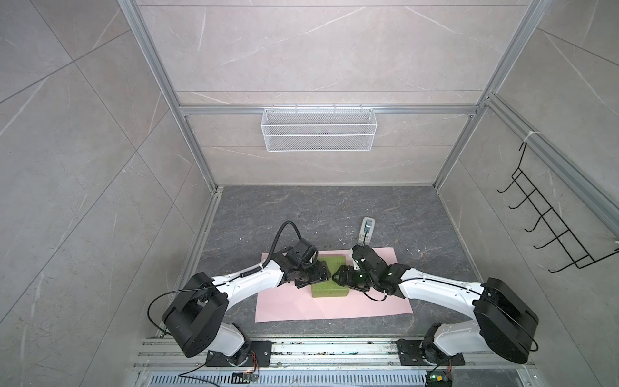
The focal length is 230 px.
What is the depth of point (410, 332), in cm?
79.5
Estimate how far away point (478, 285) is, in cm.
47.8
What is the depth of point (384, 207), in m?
1.140
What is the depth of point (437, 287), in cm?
52.7
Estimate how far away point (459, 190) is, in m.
1.104
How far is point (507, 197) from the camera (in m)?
0.840
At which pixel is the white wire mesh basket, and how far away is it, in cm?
(285, 132), 95.5 cm
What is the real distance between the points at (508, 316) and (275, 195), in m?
0.978
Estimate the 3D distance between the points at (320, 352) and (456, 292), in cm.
49.1
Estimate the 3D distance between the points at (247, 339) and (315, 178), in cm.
79.6
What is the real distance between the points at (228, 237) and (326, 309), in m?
0.519
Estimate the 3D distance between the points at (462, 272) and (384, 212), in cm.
39.6
